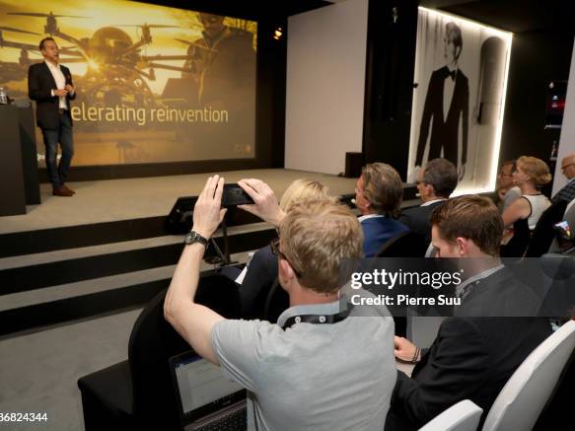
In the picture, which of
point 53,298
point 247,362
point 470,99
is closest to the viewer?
point 247,362

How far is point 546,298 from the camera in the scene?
2.27 m

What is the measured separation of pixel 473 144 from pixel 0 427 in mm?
8988

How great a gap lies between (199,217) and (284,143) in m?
7.45

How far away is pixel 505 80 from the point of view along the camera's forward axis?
9.26 metres

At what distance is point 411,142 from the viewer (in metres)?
7.71

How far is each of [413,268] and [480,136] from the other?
26.1 ft

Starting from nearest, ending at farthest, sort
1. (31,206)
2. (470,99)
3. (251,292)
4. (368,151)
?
(251,292) < (31,206) < (368,151) < (470,99)

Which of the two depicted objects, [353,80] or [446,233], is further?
[353,80]

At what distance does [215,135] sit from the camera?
24.4 ft

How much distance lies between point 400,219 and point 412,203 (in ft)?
13.4

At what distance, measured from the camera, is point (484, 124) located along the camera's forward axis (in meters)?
9.12

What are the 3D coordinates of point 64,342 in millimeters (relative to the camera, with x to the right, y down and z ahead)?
(-1388, 792, 2791)

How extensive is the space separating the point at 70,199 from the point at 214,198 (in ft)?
14.0

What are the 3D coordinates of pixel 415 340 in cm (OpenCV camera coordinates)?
(59, 58, 208)

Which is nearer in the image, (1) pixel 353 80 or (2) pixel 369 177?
(2) pixel 369 177

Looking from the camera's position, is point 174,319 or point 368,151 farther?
point 368,151

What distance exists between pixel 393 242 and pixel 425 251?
485 millimetres

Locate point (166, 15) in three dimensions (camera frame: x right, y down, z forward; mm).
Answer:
(-1769, -2918, 6541)

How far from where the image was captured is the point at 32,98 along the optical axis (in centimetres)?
446

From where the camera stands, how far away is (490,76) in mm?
8945

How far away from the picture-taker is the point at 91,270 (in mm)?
3470

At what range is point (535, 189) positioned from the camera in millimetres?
3195
